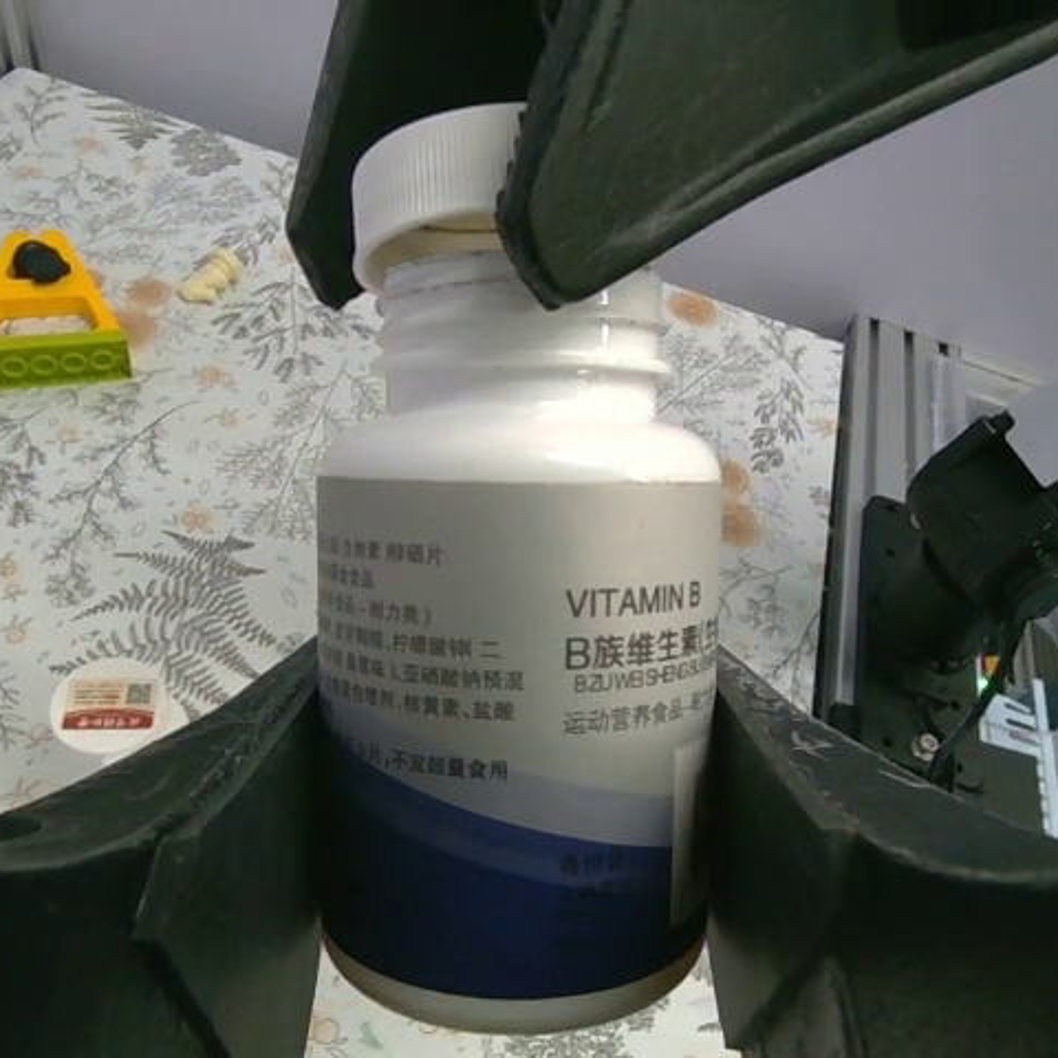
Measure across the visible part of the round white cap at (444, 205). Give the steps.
Physical size ≈ 1.4 cm
Opposite edges: (414, 124), (461, 250)
Size in the image = √((461 - 414)² + (250 - 124)²) = 134 px
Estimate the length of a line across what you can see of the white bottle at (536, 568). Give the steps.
Physical size ≈ 4.6 cm
Opposite edges: (320, 568), (717, 568)
Size in the image = 717 - 320 = 397 px
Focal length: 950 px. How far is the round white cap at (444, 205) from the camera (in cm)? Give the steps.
Distance from the camera = focal length × physical size / size in the image = 950 × 1.4 / 134 = 9.9 cm
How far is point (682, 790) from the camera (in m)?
0.108
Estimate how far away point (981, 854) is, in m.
0.067
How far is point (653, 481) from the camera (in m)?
0.101
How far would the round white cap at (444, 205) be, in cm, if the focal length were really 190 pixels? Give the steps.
Distance from the camera = focal length × physical size / size in the image = 190 × 1.4 / 134 = 2.0 cm
